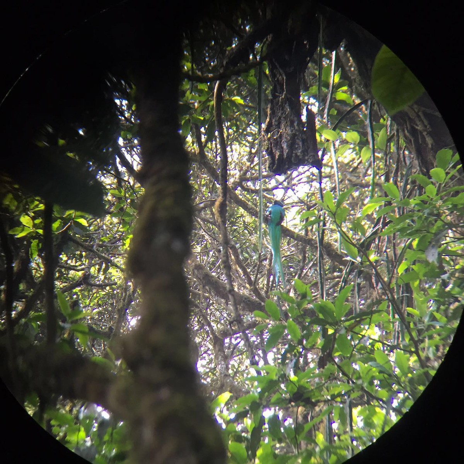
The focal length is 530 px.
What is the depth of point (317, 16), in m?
3.84
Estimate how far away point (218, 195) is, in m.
3.71
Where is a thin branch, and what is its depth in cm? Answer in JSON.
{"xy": [223, 216], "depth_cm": 370.0}
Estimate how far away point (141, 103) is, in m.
3.35
